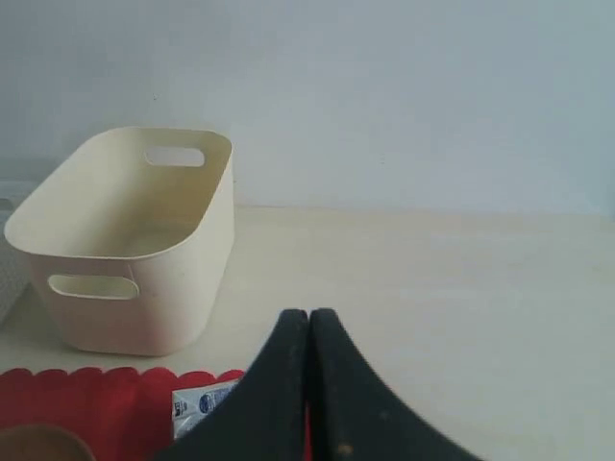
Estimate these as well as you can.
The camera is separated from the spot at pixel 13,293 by 21 inches.
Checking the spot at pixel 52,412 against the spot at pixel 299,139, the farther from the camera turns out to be the spot at pixel 299,139.
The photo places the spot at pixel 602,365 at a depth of 19 inches.
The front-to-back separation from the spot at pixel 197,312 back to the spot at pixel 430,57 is 3 inches.
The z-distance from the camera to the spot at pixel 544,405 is 17 inches.
